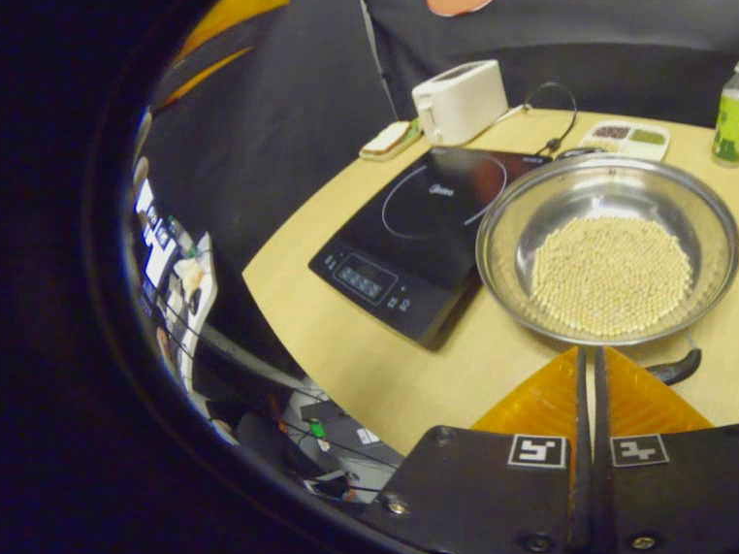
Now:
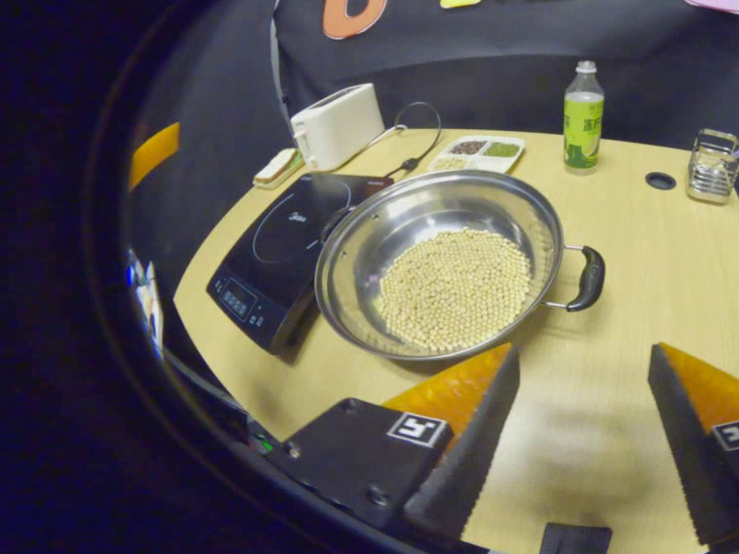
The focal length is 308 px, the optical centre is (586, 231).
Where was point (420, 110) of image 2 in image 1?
[553, 91]
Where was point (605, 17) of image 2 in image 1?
[734, 17]
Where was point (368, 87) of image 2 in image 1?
[493, 64]
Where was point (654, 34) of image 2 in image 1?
out of view
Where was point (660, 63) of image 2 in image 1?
out of view
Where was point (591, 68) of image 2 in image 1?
out of view
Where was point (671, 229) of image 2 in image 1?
out of view
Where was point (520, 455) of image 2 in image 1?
hidden
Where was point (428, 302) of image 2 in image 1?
[607, 285]
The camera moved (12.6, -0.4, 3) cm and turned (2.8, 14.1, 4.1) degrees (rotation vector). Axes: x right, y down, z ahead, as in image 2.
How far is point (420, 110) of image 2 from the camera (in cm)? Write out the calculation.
Match in image 1: (553, 91)
Lens distortion: too large to triangulate
Depth by eye: about 69.0 cm
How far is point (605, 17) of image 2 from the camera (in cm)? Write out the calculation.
Match in image 1: (734, 17)
Lens distortion: too large to triangulate
Depth by eye: about 53.6 cm
